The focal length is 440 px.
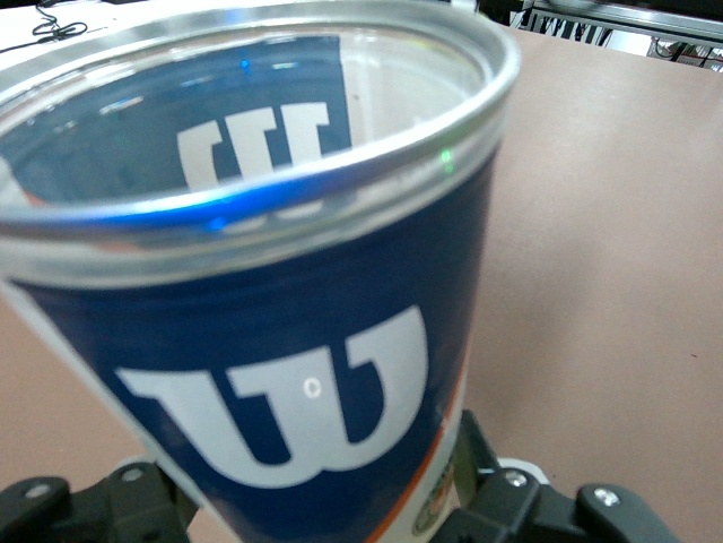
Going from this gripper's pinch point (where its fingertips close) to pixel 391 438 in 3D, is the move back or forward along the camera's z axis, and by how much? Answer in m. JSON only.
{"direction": "back", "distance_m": 0.061}

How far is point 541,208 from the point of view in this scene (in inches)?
17.34

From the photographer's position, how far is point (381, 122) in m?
0.158

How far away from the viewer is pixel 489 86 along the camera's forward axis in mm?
110

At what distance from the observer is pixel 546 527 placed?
100 mm

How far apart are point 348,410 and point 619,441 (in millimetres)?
236

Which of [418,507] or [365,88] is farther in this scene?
[365,88]

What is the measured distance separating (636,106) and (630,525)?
770 millimetres

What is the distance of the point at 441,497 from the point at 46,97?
0.559 ft

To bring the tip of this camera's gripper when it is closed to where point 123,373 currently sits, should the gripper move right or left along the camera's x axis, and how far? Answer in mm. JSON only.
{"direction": "left", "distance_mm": 33}

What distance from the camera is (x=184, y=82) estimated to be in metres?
0.149

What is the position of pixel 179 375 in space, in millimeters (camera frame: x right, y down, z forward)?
(-34, 18, 79)

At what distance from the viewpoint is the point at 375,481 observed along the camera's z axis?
0.350 ft

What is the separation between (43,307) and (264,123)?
0.360ft

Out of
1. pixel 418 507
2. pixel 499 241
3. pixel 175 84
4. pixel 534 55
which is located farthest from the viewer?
pixel 534 55

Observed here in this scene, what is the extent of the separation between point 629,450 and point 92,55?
1.037ft

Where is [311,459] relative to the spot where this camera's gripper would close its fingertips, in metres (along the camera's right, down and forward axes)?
(-0.001, -0.023, -0.070)

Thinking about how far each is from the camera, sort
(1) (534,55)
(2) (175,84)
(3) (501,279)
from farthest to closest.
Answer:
(1) (534,55) > (3) (501,279) > (2) (175,84)

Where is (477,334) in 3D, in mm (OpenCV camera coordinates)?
(80, 41, 311)

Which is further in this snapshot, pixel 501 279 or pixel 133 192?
pixel 501 279

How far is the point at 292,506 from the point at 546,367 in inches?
9.31

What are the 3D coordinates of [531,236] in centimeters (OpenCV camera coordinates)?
(15.4, -3.6, 40.4)

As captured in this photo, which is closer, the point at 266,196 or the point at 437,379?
the point at 266,196

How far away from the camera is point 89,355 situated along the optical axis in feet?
0.250

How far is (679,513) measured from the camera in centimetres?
22.8

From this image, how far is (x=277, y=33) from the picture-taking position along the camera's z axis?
155 mm

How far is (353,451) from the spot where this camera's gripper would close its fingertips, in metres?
0.071
